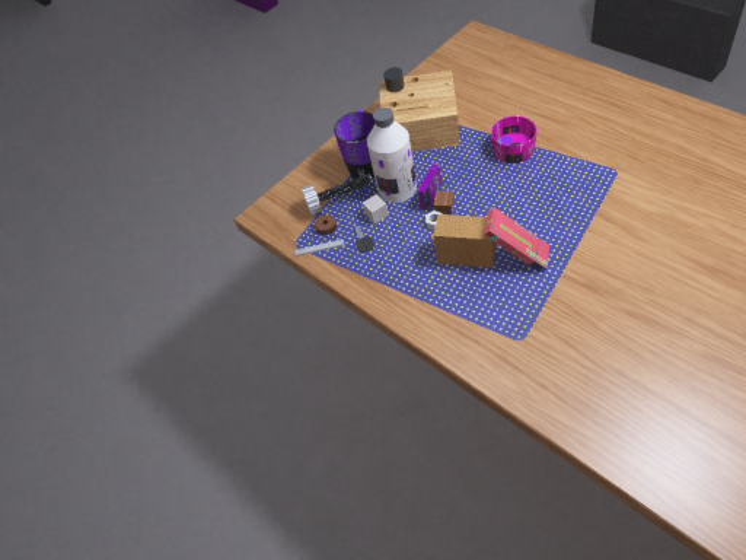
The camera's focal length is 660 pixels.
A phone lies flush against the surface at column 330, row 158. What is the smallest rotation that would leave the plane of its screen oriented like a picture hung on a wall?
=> 90°
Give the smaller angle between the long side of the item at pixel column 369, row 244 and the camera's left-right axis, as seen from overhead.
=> 72°
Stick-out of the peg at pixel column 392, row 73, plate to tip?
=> 0.028 m
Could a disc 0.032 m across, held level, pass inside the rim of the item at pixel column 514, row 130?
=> Yes
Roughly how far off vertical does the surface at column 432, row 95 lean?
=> 90°
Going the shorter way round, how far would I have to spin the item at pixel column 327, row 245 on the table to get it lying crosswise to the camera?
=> 9°
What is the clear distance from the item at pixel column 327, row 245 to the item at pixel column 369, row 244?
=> 0.018 m
